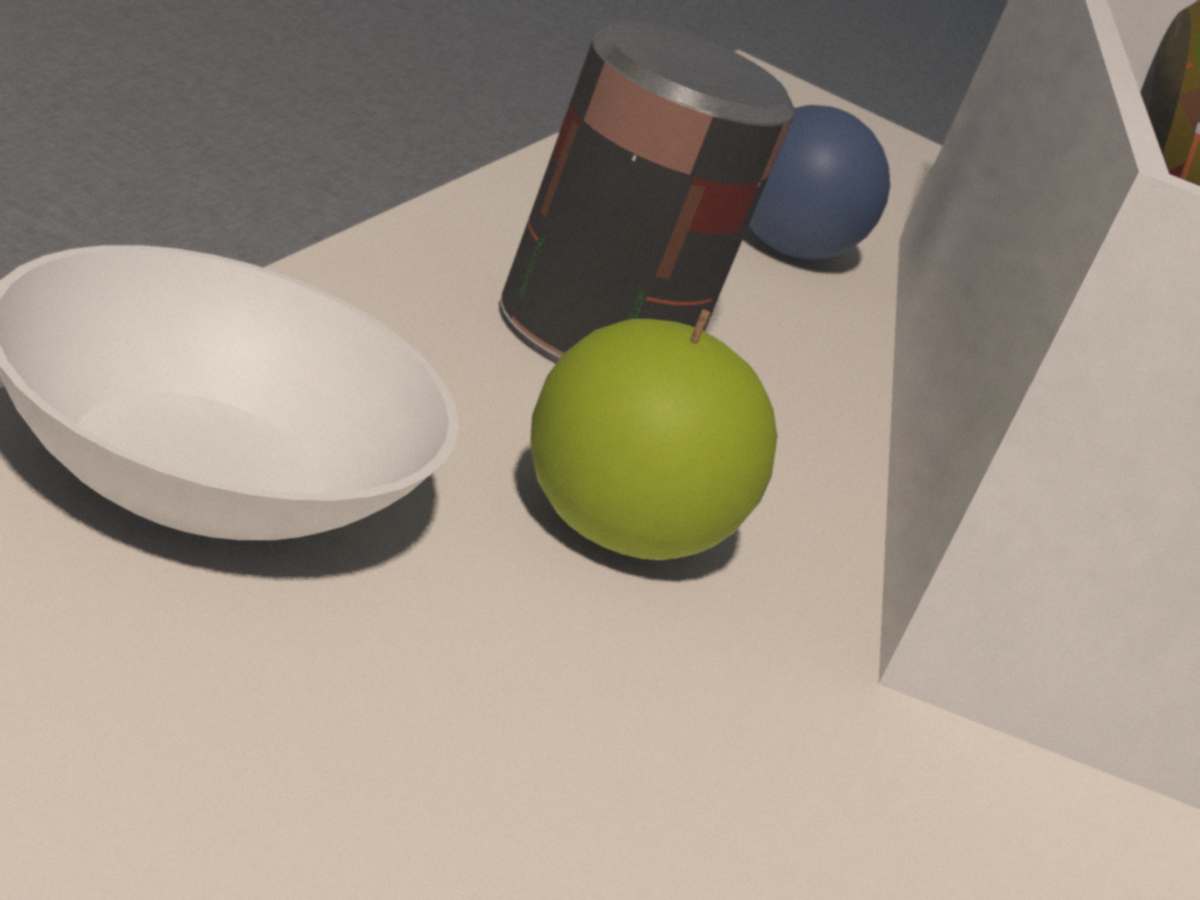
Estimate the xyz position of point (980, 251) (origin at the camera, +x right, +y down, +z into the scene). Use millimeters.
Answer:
(135, -71, 703)

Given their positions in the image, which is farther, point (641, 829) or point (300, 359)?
point (300, 359)

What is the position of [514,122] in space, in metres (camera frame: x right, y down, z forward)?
(-0.121, -0.464, 2.802)

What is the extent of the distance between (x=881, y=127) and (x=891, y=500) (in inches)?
18.19

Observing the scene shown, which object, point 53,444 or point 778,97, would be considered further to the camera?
point 778,97

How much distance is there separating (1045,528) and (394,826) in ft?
0.69

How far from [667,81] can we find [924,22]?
374.2 centimetres

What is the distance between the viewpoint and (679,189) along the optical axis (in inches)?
26.03

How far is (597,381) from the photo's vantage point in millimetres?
567

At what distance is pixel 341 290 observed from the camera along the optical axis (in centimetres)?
69.0

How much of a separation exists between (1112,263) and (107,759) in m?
0.28

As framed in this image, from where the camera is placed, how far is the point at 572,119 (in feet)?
2.22

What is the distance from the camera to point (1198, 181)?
0.58 metres

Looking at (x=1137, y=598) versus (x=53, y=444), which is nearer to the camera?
(x=53, y=444)

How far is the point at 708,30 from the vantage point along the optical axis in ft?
11.76

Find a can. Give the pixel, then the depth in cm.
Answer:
(645,186), 66.1 cm

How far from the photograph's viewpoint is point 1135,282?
1.714ft

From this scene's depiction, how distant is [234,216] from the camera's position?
2.21 metres
